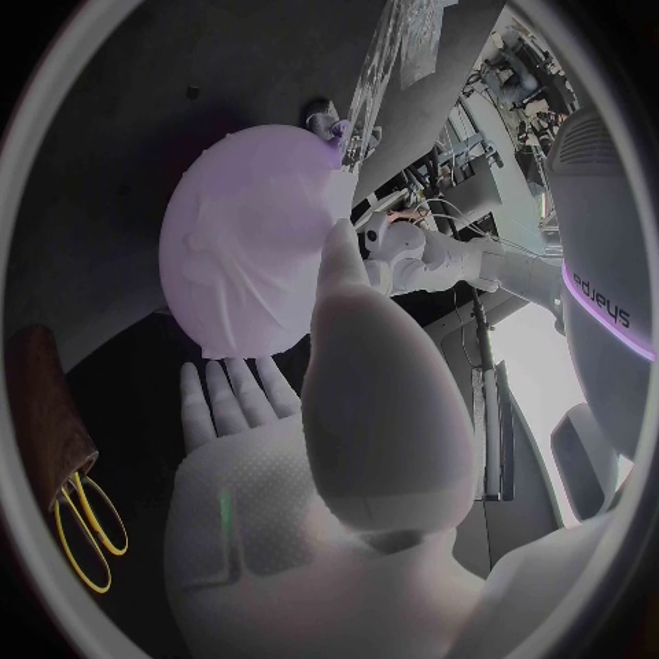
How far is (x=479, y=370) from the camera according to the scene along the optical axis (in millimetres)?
492

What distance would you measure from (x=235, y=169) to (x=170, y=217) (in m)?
0.05

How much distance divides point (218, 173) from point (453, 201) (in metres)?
1.17

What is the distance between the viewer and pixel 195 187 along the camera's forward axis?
85 millimetres

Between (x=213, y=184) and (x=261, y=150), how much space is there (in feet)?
0.11

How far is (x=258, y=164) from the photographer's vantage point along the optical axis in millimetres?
87

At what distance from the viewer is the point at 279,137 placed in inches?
3.55

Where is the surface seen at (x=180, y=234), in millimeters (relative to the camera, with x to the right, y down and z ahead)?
(-90, -48, 90)

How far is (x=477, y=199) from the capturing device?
2.316 ft

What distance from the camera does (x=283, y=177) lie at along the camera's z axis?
89 millimetres

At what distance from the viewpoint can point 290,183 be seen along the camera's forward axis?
91mm

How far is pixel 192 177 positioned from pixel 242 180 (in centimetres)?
3.8

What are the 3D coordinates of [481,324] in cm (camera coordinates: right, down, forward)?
(55.1, -1.0, 50.8)

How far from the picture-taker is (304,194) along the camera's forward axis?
0.09 metres

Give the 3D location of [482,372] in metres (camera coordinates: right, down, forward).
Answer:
(0.528, 0.118, 0.474)

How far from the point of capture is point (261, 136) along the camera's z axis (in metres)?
0.09

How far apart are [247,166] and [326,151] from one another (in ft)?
0.17

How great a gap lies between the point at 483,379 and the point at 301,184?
0.68 m
